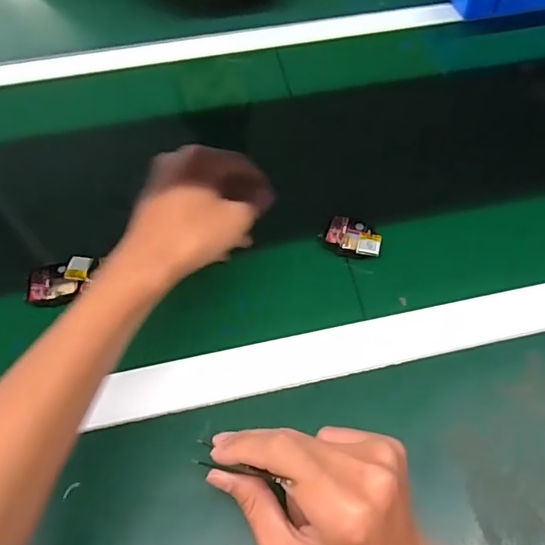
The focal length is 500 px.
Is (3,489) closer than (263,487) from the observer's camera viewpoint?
Yes

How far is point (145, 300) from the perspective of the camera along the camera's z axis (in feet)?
1.020

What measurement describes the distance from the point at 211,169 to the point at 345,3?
1.859ft

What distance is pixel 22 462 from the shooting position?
24.9cm

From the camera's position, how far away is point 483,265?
0.437m

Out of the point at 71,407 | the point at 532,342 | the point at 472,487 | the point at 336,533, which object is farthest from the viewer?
the point at 532,342

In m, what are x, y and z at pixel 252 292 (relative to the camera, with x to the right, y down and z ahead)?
(-0.015, 0.018, 0.418)

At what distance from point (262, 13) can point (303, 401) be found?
66.1cm

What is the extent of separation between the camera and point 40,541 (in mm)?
327

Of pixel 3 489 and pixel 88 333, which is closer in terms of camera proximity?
pixel 3 489

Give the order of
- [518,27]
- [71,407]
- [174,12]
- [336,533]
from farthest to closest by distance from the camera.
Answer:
[174,12] → [518,27] → [71,407] → [336,533]

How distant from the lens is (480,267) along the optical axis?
435mm

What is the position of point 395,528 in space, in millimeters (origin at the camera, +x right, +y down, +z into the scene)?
(62, 129, 244)

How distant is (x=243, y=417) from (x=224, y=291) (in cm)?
10.5

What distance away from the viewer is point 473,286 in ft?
1.376

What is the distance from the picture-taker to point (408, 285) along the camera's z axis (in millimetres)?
424

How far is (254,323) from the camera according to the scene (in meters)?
0.415

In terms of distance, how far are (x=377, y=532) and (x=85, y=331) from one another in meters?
0.182

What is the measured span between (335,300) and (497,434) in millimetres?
159

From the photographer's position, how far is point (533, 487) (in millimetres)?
324

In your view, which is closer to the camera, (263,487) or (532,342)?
(263,487)

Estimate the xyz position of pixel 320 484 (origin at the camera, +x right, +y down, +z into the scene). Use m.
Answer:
(0.023, 0.101, 0.233)

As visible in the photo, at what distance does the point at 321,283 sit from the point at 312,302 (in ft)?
0.062
